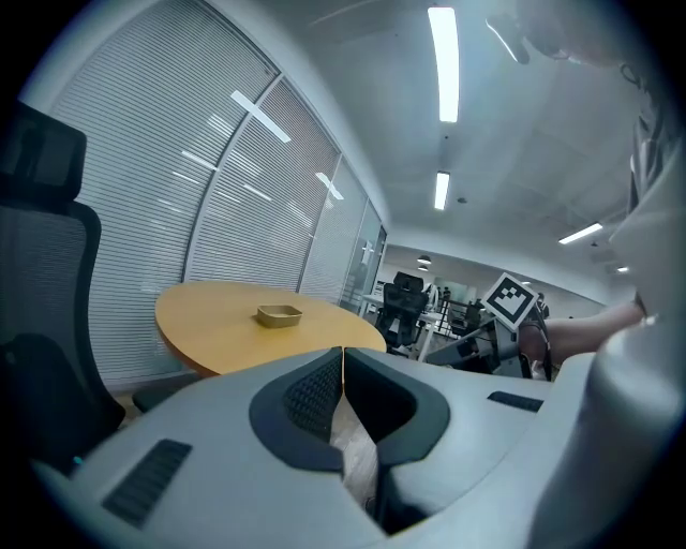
Q1. Give me the depth of the surface at [344, 167].
A1. ~2.07m

Q2. What is the depth value of the surface at [295, 178]?
A2. ~1.39m

Q3. I'd like the distance from the camera to the surface at [450, 232].
A3. ~4.32m

Q4. Find the depth of the surface at [423, 145].
A4. ~2.08m

Q5. how much behind the surface at [232, 255] is the surface at [413, 307]
A5. ~0.81m

Q6. Give the depth of the surface at [413, 237] relative to the camera.
A6. ~4.74m

